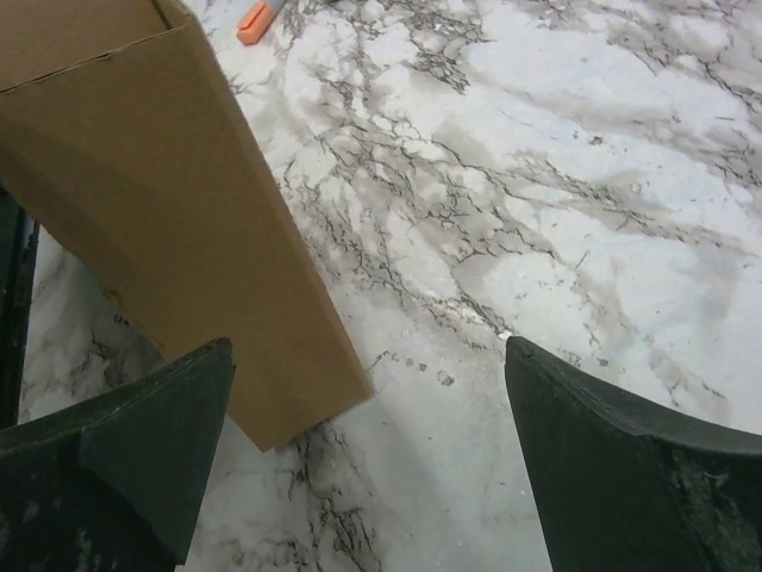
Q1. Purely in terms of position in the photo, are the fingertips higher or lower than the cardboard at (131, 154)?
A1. Lower.

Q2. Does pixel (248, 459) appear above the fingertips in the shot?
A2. No.

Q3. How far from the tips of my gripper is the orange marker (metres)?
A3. About 0.436 m.

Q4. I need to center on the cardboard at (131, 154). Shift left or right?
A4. Left.

